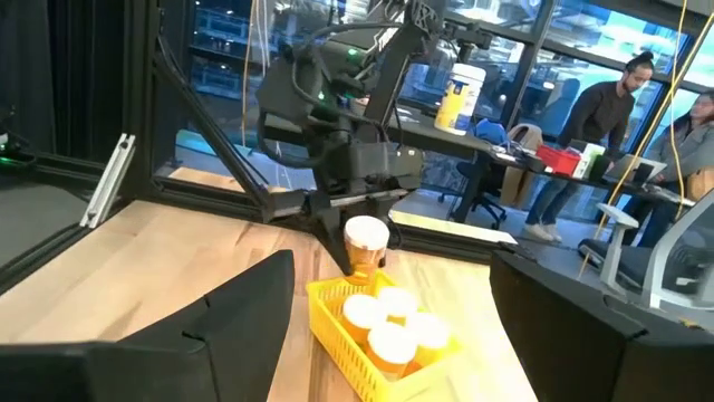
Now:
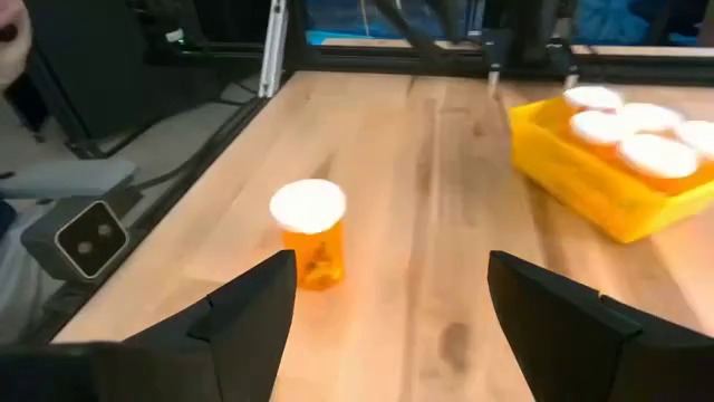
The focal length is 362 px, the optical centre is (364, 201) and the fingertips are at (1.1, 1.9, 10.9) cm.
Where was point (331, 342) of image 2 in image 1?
out of view
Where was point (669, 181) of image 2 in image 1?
[397, 366]
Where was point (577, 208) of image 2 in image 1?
[345, 375]
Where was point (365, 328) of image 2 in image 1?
out of view
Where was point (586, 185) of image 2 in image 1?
[350, 359]
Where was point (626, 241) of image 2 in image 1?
out of view
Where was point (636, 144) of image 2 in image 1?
[381, 331]
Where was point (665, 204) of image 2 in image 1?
[390, 387]
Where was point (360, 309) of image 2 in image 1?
out of view
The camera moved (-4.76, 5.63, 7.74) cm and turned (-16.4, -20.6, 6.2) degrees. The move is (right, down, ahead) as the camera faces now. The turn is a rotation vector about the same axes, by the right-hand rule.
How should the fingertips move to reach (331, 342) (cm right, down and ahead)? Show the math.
Same point in image 1: out of view, so can't triangulate
Depth by eye ~ 22.3 cm
Right of the camera = (x - centre x) * depth / focal length = (331 - 364) * 22.3 / 362 = -2.0 cm
Down from the camera = (y - centre y) * depth / focal length = (342 - 201) * 22.3 / 362 = 8.7 cm
Offset = (right, down, depth) - fingertips = (-2.0, 8.7, 22.3) - (1.1, 1.9, 10.9) = (-3.1, 6.8, 11.4) cm
Between the fingers? no
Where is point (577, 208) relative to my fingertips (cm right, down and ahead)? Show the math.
Same point in image 1: (345, 375)
Lens distortion: small
Without the rotation = (345, 375) rotated by (16.4, 20.6, -6.2) degrees = (488, 259)
Disparity in x = 488 - 577 = -89 px
Pixels from centre = 488 - 364 = 124 px
Depth = (focal length * move right - pixels from centre * move ahead) / disparity = (362 * (-4.76) - 124 * 7.74) / (-89) = (-1723.12 - 959.76) / (-89) = -2682.88 / (-89) = 30.1 cm
Right of the camera ~ 17.9 cm
Down from the camera ~ 0.6 cm
Offset = (right, down, depth) - fingertips = (17.9, 0.6, 30.1) - (1.1, 1.9, 10.9) = (16.8, -1.3, 19.2) cm
Between the fingers? no
